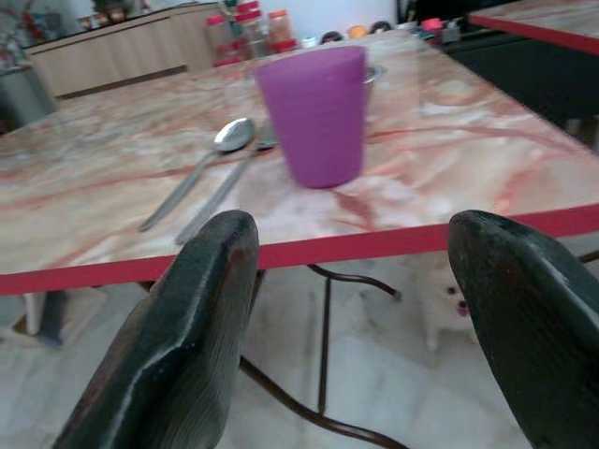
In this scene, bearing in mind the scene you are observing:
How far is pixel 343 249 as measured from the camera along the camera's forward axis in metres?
0.21

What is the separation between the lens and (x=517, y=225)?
75mm

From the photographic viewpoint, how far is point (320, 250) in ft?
0.71

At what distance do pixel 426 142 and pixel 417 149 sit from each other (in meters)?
0.01

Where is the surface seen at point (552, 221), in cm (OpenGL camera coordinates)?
(13.2, -0.2, -18.9)

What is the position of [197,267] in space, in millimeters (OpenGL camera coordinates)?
(-17, -9, -65)

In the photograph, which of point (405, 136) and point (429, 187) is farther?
point (405, 136)

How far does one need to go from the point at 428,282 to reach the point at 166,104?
2.136 ft

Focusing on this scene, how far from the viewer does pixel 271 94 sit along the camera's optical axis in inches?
8.84

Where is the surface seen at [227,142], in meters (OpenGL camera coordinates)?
(-0.067, 0.075, -0.376)

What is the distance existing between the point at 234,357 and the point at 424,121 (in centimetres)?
31.5

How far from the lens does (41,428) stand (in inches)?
40.08

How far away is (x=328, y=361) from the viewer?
1013 mm

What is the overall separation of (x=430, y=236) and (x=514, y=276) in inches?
5.36

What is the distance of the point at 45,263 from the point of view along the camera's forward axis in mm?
260

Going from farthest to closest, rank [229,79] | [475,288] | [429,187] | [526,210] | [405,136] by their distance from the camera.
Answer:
[229,79] → [405,136] → [429,187] → [526,210] → [475,288]

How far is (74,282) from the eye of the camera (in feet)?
0.82

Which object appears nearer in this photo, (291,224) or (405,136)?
(291,224)

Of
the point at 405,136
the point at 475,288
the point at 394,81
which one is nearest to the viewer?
the point at 475,288

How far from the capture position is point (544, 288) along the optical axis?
2.42 inches

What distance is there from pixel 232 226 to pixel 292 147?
6.75 inches

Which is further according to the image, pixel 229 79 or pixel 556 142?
pixel 229 79

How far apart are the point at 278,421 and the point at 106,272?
79.2 centimetres
